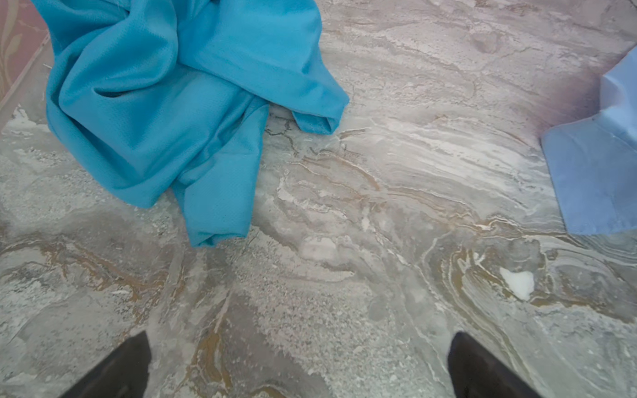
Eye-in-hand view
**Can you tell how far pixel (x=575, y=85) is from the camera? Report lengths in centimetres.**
29.2

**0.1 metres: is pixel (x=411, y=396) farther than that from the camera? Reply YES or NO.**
YES

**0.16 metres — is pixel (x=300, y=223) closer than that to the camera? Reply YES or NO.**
NO

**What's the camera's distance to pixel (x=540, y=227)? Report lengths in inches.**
9.0

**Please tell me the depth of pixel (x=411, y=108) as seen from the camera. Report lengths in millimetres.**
264

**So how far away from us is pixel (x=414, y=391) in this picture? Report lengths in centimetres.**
18.0

